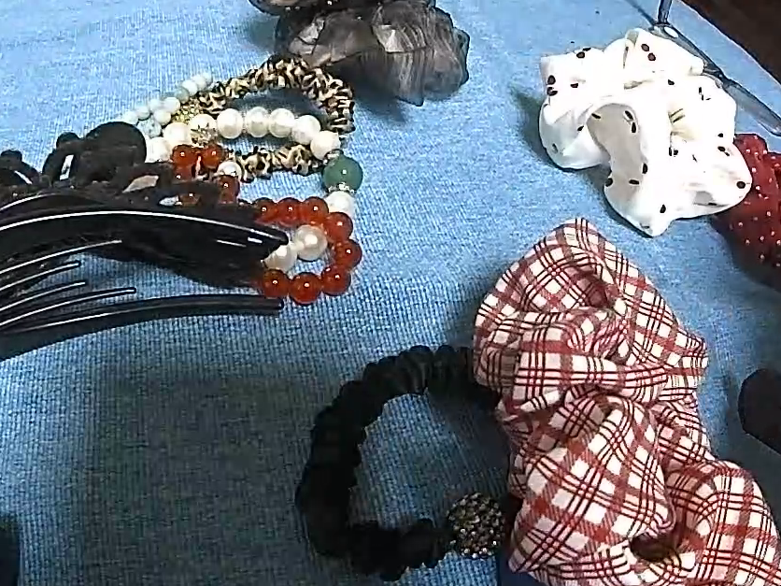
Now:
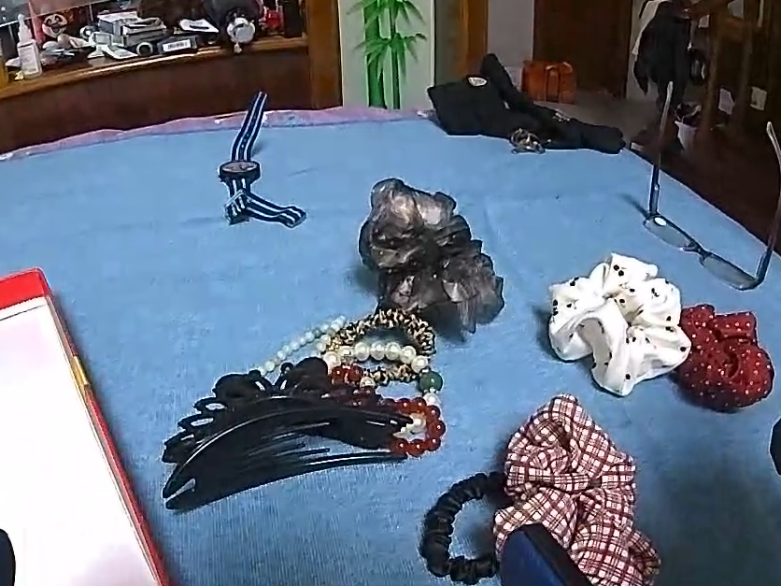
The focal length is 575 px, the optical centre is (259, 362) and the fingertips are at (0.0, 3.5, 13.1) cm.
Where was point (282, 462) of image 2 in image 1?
[52, 313]
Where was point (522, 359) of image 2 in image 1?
[496, 158]
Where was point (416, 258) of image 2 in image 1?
out of view
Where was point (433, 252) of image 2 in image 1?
out of view
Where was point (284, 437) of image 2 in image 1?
[50, 267]
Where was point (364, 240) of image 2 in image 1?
out of view
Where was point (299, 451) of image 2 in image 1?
[81, 293]
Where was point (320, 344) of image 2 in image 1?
[164, 113]
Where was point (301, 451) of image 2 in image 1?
[85, 293]
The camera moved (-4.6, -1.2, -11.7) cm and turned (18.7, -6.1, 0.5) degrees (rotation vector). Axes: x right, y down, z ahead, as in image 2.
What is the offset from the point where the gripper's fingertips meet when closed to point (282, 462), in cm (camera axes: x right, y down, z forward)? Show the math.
In image 1: (52, 313)
Lens distortion: small
With the camera's turn undone = (52, 313) rotated by (-18.7, 6.1, -0.5) degrees = (115, 504)
Shift in x = 115 - 282 = -167 px
Pixels from centre = 115 - 259 = -144 px
Depth = (focal length · move right - pixels from centre · move ahead) / shift = (575 · (-4.6) - (-144) · (-11.7)) / (-167) = (-2645 - 1684.8) / (-167) = -4329.8 / (-167) = 25.9 cm
Right of the camera = (x - centre x) · depth / focal length = (282 - 259) · 25.9 / 575 = 1.0 cm
Down from the camera = (y - centre y) · depth / focal length = (462 - 362) · 25.9 / 575 = 4.5 cm
Offset = (right, down, depth) - fingertips = (1.0, 4.5, 25.9) - (0.0, 3.5, 13.1) = (1.0, 1.0, 12.8) cm
If I closed now, would that point be between the fingertips? no
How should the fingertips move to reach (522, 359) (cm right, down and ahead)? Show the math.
In image 1: (496, 158)
Lens distortion: too large to triangulate
Depth ≈ 30.6 cm
Right of the camera ≈ 15.1 cm
Down from the camera ≈ -0.2 cm
Offset = (right, down, depth) - fingertips = (15.1, -0.2, 30.6) - (0.0, 3.5, 13.1) = (15.1, -3.7, 17.5) cm
If I closed now, would that point be between the fingertips? no
